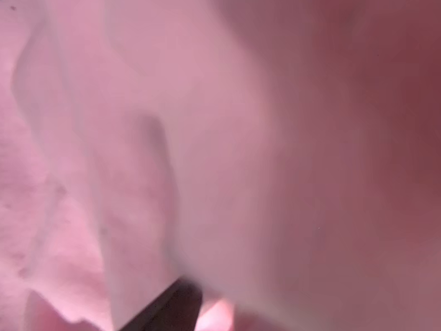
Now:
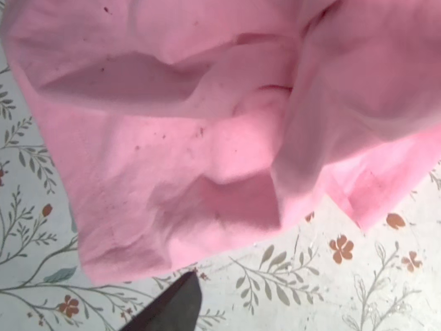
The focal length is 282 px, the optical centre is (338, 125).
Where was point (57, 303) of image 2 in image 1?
out of view
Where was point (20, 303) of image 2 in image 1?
out of view
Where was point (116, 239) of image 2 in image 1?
out of view
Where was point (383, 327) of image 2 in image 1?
out of view
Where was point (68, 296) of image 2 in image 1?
out of view
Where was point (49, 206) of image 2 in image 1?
out of view
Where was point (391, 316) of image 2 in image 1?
out of view
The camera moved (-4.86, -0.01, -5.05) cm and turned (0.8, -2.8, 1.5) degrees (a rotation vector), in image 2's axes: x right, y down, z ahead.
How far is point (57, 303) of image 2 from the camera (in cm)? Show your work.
In image 1: out of view, so can't triangulate
Estimated depth ≈ 21.1 cm
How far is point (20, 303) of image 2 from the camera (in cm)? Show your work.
In image 1: out of view, so can't triangulate
Estimated depth ≈ 21.4 cm
